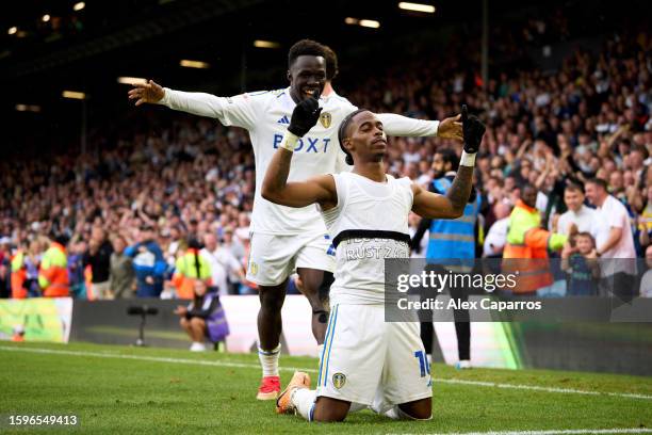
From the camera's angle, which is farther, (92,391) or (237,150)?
(237,150)

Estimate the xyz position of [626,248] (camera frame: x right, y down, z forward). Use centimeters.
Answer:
(325, 34, 1190)

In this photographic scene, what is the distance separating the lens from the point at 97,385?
938cm

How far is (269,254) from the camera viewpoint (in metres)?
8.04

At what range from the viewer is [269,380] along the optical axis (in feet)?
26.8

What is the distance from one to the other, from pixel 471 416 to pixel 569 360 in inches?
193

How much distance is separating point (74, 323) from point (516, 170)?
28.0 feet

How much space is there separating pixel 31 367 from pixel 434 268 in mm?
4356

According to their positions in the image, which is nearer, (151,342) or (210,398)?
(210,398)

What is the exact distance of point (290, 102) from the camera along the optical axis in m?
8.08

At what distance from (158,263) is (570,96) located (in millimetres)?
7938

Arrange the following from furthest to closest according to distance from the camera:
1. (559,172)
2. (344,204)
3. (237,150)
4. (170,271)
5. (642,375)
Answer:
(237,150)
(170,271)
(559,172)
(642,375)
(344,204)

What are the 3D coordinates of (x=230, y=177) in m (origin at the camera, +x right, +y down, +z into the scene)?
(-2.34, -0.98, 27.05)

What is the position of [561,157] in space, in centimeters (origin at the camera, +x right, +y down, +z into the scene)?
(351, -90, 1639)

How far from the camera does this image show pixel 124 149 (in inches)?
1427

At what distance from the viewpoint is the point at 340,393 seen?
6055 millimetres

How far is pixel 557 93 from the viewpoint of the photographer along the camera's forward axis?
65.8ft

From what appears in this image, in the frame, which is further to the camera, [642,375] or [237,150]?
[237,150]

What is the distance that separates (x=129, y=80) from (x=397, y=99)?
16100mm

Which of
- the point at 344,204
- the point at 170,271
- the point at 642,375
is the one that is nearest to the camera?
the point at 344,204

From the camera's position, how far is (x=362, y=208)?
6.27 metres

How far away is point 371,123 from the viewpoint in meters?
6.39

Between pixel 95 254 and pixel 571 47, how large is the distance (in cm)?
1073
